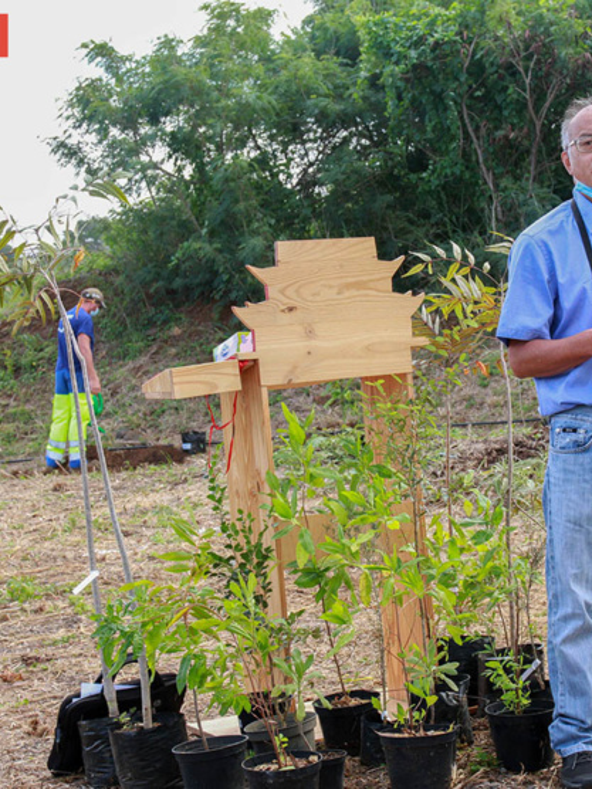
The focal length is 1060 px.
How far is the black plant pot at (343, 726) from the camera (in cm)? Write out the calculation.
Edge pixels: (354, 689), (354, 756)
Physical size ≈ 20.4 cm
Apparent size = 756 - 689 = 67 px
Distance from the camera = focal length * physical size / apparent size = 1060 * 20.4 / 67 = 322.7 cm
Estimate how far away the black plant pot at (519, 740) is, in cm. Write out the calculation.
Edge pixels: (534, 700), (534, 771)
Physical size ≈ 19.9 cm
Apparent size = 771 - 700 = 71 px
Distance from the camera = focal length * physical size / apparent size = 1060 * 19.9 / 71 = 297.1 cm
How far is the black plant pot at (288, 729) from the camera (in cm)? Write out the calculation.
Edge pixels: (242, 731), (315, 727)
Physical size ≈ 20.3 cm
Apparent size = sqrt((315 - 242)^2 + (731 - 727)^2) = 73 px
Distance from the camera = focal length * physical size / apparent size = 1060 * 20.3 / 73 = 294.8 cm
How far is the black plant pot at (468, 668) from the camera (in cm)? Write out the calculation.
Edge pixels: (471, 636), (470, 705)
Physical size ≈ 23.7 cm
Apparent size = sqrt((471 - 470)^2 + (705 - 636)^2) = 69 px
Distance from the camera = focal length * physical size / apparent size = 1060 * 23.7 / 69 = 364.1 cm
